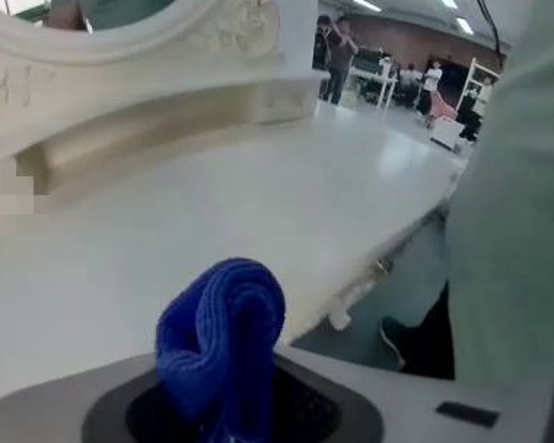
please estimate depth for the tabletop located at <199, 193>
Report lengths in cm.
approx. 24.2 cm

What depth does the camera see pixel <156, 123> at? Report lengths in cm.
approx. 35.2 cm

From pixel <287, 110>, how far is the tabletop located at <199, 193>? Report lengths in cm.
approx. 27.7 cm

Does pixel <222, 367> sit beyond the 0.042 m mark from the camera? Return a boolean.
true

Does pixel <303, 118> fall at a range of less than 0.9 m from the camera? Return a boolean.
true

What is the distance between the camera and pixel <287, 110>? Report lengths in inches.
approx. 16.3 in

